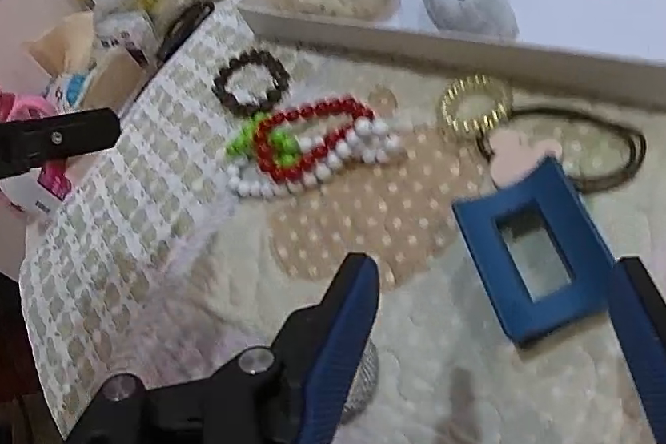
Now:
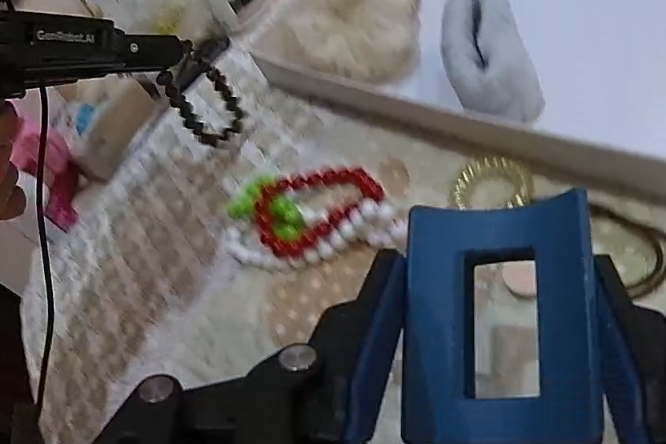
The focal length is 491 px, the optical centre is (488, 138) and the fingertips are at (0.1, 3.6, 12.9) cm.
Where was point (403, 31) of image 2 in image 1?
out of view
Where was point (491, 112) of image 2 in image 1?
[472, 31]
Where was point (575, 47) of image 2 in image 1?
out of view
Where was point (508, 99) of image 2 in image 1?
[486, 21]
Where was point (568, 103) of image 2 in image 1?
[541, 28]
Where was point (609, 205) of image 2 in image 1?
[584, 110]
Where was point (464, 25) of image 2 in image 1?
out of view
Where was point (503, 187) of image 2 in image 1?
[486, 101]
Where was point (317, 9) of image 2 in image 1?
out of view
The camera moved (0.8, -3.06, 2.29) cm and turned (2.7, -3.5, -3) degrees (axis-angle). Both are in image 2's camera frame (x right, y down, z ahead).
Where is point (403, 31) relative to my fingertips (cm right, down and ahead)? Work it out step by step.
Match in image 1: out of view, so can't triangulate
Estimated depth: about 30.0 cm
Right of the camera: about -5.3 cm
Down from the camera: about -6.7 cm
Offset = (right, down, depth) - fingertips = (-5.3, -6.7, 30.0) - (0.1, 3.6, 12.9) = (-5.4, -10.3, 17.1) cm
Between the fingers? no
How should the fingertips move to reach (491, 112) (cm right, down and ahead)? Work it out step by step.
Match in image 1: (472, 31)
Lens distortion: small
Corrected for the turn = (472, 31) rotated by (-2.7, 3.5, 3) degrees = (507, 55)
Shift in y = 55 - 112 = -57 px
Pixels from centre = 55 - 138 = -83 px
Depth = (focal length * move down - pixels from centre * move ahead) / shift = (491 * (-3.06) - (-83) * 2.29) / (-57) = (-1502.46 - (-190.07)) / (-57) = -1312.39 / (-57) = 23.0 cm
Right of the camera = (x - centre x) * depth / focal length = (491 - 488) * 23.0 / 491 = 0.1 cm
Down from the camera = (y - centre y) * depth / focal length = (112 - 138) * 23.0 / 491 = -1.2 cm
Offset = (right, down, depth) - fingertips = (0.1, -1.2, 23.0) - (0.1, 3.6, 12.9) = (0.0, -4.8, 10.1) cm
Between the fingers? no
